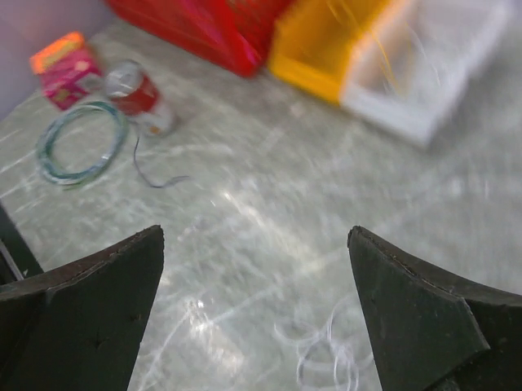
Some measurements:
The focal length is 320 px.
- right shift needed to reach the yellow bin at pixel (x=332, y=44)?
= Yes.
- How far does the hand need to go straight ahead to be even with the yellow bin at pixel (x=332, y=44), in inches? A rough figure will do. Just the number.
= 17
